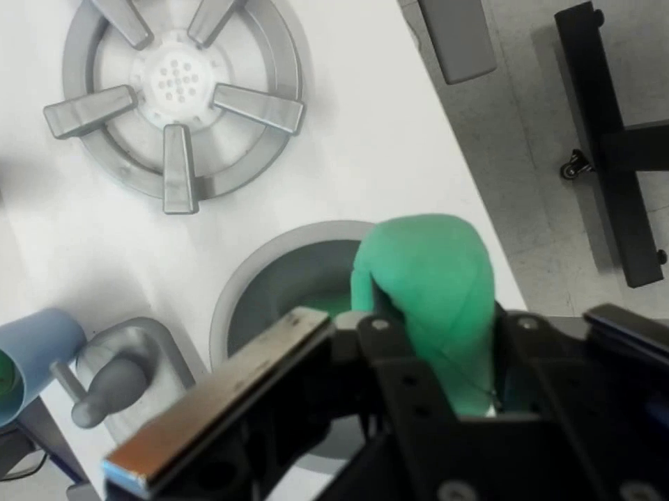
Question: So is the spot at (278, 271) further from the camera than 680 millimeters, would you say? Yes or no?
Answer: no

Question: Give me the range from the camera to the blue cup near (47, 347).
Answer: 267 millimeters

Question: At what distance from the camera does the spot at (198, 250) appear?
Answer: 308 millimeters

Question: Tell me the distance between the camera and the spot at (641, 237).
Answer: 1089 millimeters

